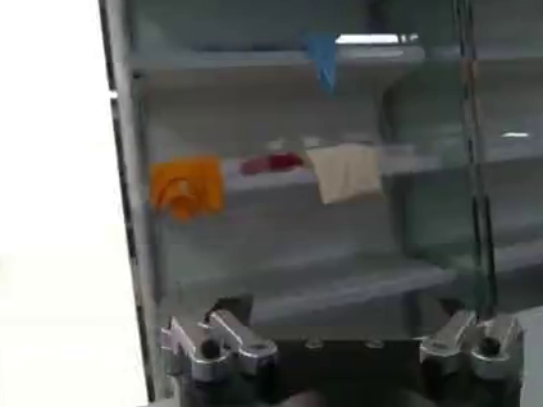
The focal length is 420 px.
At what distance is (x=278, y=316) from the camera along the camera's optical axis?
45.15 inches

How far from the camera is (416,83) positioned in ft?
4.527

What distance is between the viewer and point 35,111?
63.16 inches

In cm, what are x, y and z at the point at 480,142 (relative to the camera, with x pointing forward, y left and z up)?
(117.6, -61.1, 17.8)

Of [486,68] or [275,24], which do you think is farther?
[275,24]

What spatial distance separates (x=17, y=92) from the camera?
1.597m

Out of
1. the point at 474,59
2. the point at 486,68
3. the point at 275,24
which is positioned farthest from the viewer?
the point at 275,24

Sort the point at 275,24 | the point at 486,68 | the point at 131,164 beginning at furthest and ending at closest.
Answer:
the point at 275,24 → the point at 486,68 → the point at 131,164

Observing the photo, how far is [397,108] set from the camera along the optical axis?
151.1cm

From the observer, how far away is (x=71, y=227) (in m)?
1.628

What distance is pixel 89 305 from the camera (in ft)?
5.393

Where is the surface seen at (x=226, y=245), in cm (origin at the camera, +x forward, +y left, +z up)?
(151.1, 15.5, -14.6)

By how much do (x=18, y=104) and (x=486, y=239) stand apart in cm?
165.2

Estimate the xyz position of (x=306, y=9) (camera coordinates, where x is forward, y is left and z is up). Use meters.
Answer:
(1.607, -0.138, 0.747)

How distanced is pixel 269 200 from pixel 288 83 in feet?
1.355

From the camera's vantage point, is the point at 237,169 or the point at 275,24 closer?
the point at 237,169

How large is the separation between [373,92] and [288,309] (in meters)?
0.931

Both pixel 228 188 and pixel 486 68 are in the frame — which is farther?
pixel 486 68

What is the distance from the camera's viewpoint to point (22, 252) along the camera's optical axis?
161.3cm

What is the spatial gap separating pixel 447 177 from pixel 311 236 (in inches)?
20.99

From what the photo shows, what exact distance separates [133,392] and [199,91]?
115.1cm

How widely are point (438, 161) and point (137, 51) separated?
1.080 m

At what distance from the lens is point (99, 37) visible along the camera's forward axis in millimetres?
1604
